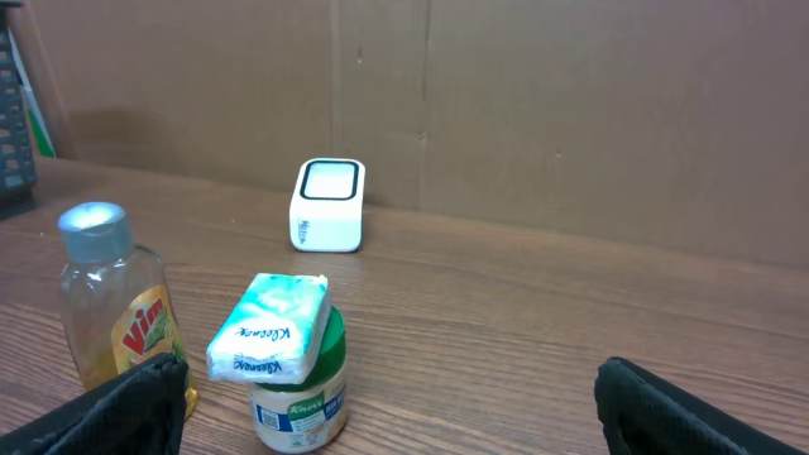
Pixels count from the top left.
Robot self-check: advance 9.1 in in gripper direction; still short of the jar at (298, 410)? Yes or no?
no
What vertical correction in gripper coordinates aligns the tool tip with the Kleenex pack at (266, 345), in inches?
2.9 in down
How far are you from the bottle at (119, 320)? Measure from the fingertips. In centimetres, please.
~21.8 cm
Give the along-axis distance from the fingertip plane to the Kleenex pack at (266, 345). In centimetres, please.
~9.4 cm
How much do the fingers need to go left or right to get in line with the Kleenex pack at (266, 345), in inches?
2.8 in to the left
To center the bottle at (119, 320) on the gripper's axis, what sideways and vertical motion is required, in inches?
6.5 in to the left, 3.1 in down
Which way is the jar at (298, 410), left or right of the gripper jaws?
left
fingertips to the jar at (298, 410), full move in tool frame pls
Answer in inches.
2.5 in to the left, 5.3 in down, 4.3 in forward
